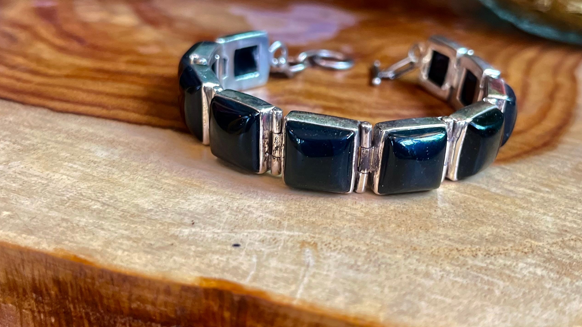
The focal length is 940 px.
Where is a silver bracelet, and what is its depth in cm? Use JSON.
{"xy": [339, 136], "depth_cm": 17.5}
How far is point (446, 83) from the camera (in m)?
0.231
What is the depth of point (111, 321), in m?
0.153
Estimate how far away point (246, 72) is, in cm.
23.3
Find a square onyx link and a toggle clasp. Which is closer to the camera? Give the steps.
Square onyx link: at (319, 152), depth ≈ 17.4 cm
Toggle clasp: at (306, 60), depth ≈ 24.0 cm
Depths: 17.4 < 24.0
Answer: square onyx link
